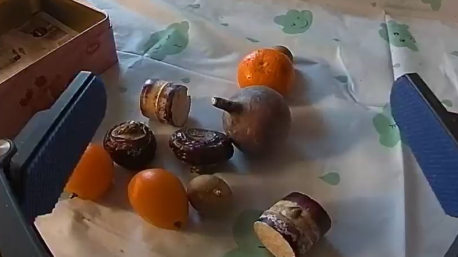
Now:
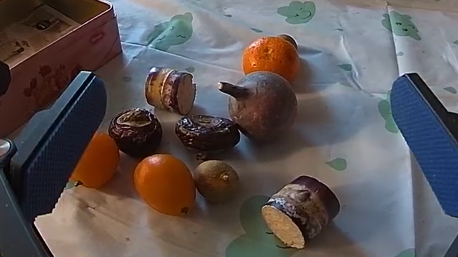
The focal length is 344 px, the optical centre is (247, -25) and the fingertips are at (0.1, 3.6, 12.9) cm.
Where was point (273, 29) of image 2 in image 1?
[269, 39]
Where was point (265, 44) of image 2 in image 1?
[261, 57]
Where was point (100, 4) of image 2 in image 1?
[95, 13]
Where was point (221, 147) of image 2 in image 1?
[214, 161]
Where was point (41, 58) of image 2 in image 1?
[37, 68]
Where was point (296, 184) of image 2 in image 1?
[287, 201]
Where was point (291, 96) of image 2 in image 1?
[285, 111]
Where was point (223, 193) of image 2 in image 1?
[216, 207]
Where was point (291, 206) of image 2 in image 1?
[282, 223]
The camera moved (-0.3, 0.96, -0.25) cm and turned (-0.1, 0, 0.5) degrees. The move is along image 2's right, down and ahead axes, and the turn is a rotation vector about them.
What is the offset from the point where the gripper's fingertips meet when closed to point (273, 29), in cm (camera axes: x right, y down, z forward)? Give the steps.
Match in image 1: (269, 39)
Lens distortion: small
With the camera's turn undone = (269, 39) rotated by (0.1, 0, -0.5) degrees = (270, 38)
Shift in y = 38 − 29 = 9 px, too small to triangulate
Depth by eye ≈ 36.1 cm
Right of the camera = (x − centre x) × depth ÷ focal length = (273 − 247) × 36.1 ÷ 344 = 2.7 cm
Down from the camera = (y − centre y) × depth ÷ focal length = (29 − (-25)) × 36.1 ÷ 344 = 5.7 cm
From the fingertips = (right, down, depth) − fingertips = (2.7, 5.7, 36.1) − (0.1, 3.6, 12.9) = (2.6, 2.1, 23.2) cm
Between the fingers? no
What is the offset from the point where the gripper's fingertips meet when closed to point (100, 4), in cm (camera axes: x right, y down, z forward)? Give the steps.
Match in image 1: (95, 13)
Lens distortion: too large to triangulate
Depth by eye ≈ 31.2 cm
Right of the camera ≈ -14.3 cm
Down from the camera ≈ 2.8 cm
From the fingertips = (right, down, depth) − fingertips = (-14.3, 2.8, 31.2) − (0.1, 3.6, 12.9) = (-14.4, -0.8, 18.3) cm
Between the fingers? no
